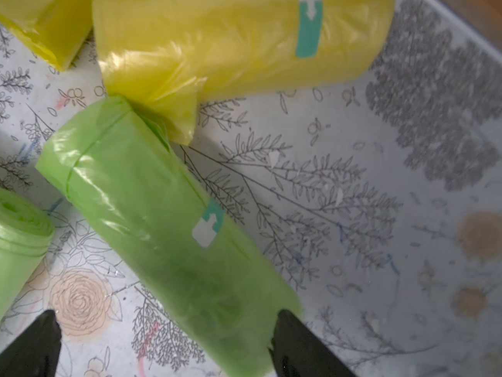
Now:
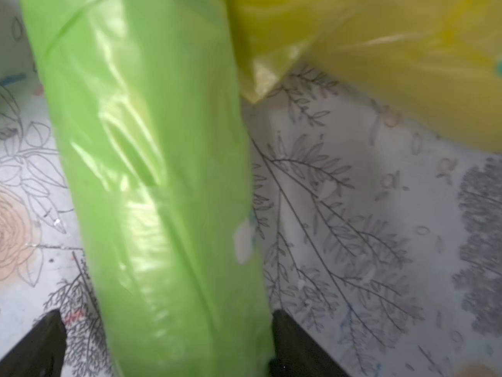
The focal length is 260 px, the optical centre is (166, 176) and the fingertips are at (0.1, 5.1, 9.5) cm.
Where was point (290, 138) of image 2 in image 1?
[231, 141]
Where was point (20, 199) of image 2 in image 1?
[90, 270]
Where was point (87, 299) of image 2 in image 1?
[157, 312]
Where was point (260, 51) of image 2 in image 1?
[174, 118]
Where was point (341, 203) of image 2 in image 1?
[289, 160]
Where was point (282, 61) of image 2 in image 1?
[189, 116]
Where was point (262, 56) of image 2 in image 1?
[177, 120]
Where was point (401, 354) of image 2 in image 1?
[402, 238]
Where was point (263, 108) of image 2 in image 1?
[203, 134]
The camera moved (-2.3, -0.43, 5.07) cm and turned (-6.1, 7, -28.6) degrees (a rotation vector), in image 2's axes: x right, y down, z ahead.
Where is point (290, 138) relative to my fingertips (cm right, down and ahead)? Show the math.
Same point in image 1: (231, 141)
Lens distortion: small
With the camera's turn undone = (231, 141) rotated by (6.1, -7, 28.6) degrees = (215, 142)
Parallax in x = 215 - 290 = -75 px
Pixels from centre = 215 - 166 = 49 px
Depth = (focal length × move right - pixels from centre × move ahead) / parallax = (260 × (-2.3) - 49 × 5.07) / (-75) = (-598 - 248.43) / (-75) = -846.43 / (-75) = 11.3 cm
Right of the camera ≈ 5.4 cm
Down from the camera ≈ -1.5 cm
Offset = (right, down, depth) - fingertips = (5.4, -1.5, 11.3) - (0.1, 5.1, 9.5) = (5.3, -6.6, 1.8) cm
Is that point where the fingertips would close? no
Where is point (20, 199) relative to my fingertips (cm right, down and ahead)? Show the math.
Same point in image 1: (90, 270)
Lens distortion: small, but non-square pixels can throw off triangulation
Depth ≈ 10.2 cm
Right of the camera = (x - centre x) × depth / focal length = (20 - 166) × 10.2 / 260 = -5.7 cm
Down from the camera = (y - centre y) × depth / focal length = (199 - 176) × 10.2 / 260 = 0.9 cm
Offset = (right, down, depth) - fingertips = (-5.7, 0.9, 10.2) - (0.1, 5.1, 9.5) = (-5.8, -4.2, 0.7) cm
Is that point where the fingertips would close? no
